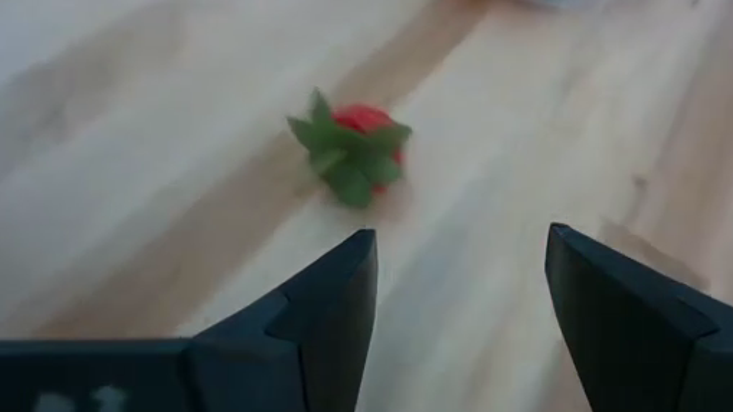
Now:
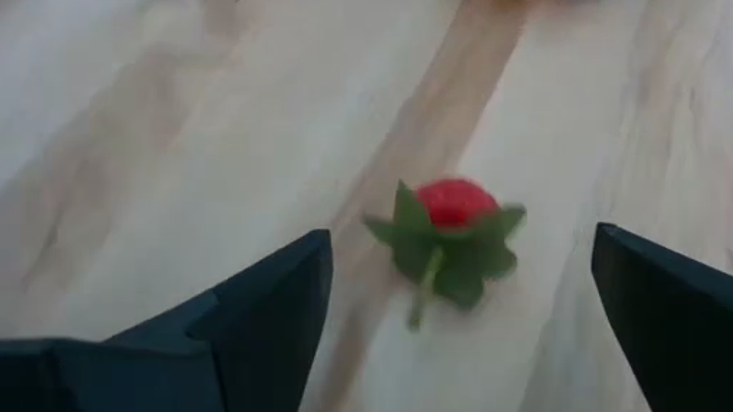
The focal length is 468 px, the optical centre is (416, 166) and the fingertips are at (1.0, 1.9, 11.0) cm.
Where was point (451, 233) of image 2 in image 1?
[349, 136]
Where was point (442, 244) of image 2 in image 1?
[345, 147]
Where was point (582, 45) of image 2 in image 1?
[527, 45]
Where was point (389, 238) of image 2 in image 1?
[305, 138]
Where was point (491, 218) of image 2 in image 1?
[383, 130]
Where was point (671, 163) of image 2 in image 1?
[576, 144]
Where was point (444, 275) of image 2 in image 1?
[338, 170]
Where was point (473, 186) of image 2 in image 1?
[379, 112]
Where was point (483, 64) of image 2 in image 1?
[435, 45]
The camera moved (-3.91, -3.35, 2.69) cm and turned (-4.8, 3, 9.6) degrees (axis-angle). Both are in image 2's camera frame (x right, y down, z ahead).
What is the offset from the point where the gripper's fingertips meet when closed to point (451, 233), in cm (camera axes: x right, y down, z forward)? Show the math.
In image 1: (349, 136)
Lens distortion: small
Without the rotation = (349, 136) rotated by (4.8, -3, -9.6) degrees = (316, 110)
Parallax in x = 316 - 451 = -135 px
Pixels from centre = 316 - 416 = -100 px
Depth = (focal length * move right - pixels from centre * move ahead) / parallax = (468 * (-3.91) - (-100) * 2.69) / (-135) = (-1829.88 - (-269)) / (-135) = -1560.88 / (-135) = 11.6 cm
Right of the camera = (x - centre x) * depth / focal length = (451 - 416) * 11.6 / 468 = 0.9 cm
Down from the camera = (y - centre y) * depth / focal length = (233 - 166) * 11.6 / 468 = 1.7 cm
Offset = (right, down, depth) - fingertips = (0.9, 1.7, 11.6) - (1.0, 1.9, 11.0) = (-0.1, -0.2, 0.6) cm
If I closed now, would that point be between the fingertips? maybe
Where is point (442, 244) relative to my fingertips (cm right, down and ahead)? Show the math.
In image 1: (345, 147)
Lens distortion: small
Without the rotation = (345, 147) rotated by (4.8, -3, -9.6) degrees = (314, 122)
Parallax in x = 314 - 442 = -128 px
Pixels from centre = 314 - 416 = -102 px
Depth = (focal length * move right - pixels from centre * move ahead) / parallax = (468 * (-3.91) - (-102) * 2.69) / (-128) = (-1829.88 - (-274.38)) / (-128) = -1555.5 / (-128) = 12.2 cm
Right of the camera = (x - centre x) * depth / focal length = (442 - 416) * 12.2 / 468 = 0.7 cm
Down from the camera = (y - centre y) * depth / focal length = (244 - 166) * 12.2 / 468 = 2.0 cm
Offset = (right, down, depth) - fingertips = (0.7, 2.0, 12.2) - (1.0, 1.9, 11.0) = (-0.3, 0.1, 1.2) cm
If I closed now, would that point be between the fingertips? maybe
